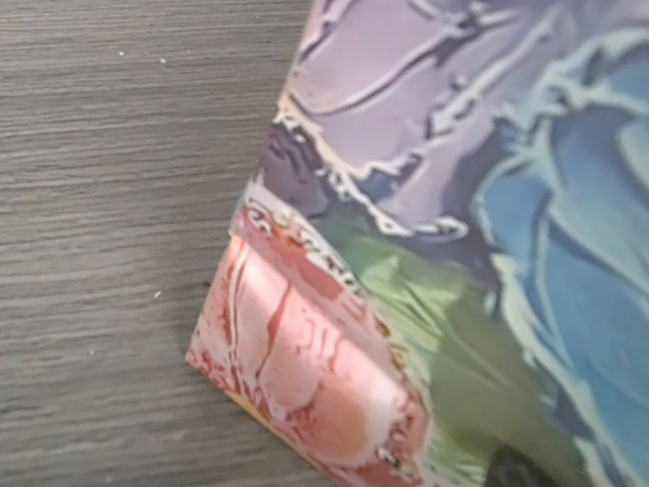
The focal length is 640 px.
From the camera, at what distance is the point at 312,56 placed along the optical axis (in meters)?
0.094

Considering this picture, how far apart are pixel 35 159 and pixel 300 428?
10.3cm

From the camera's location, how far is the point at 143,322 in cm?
16.4

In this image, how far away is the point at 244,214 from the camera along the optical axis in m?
0.120

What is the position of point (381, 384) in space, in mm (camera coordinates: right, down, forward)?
(8, 22, 122)

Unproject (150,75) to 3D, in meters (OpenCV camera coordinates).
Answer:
(-0.058, -0.053, 0.203)

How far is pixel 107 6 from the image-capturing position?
0.213 m

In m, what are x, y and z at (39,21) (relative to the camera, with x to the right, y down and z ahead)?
(-0.099, -0.073, 0.201)

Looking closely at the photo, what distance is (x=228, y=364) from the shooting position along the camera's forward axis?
0.147 m

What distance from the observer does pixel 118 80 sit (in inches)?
7.83

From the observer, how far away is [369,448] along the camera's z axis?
13.5cm

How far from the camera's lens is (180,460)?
0.502 feet

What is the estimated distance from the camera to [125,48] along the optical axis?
20.6 cm
